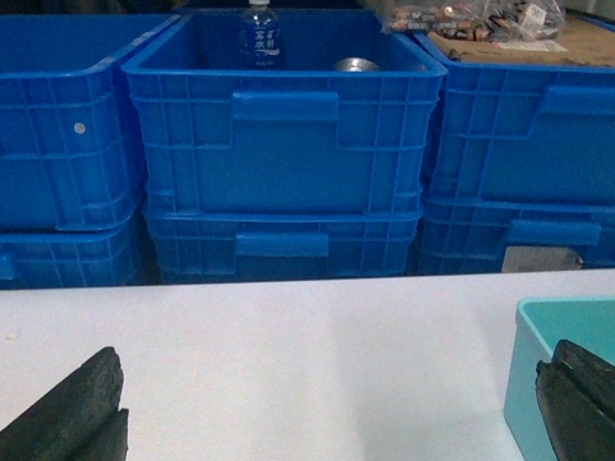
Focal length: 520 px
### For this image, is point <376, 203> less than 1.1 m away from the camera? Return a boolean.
True

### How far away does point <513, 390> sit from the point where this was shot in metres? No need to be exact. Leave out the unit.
0.38

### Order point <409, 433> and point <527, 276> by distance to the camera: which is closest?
point <409, 433>

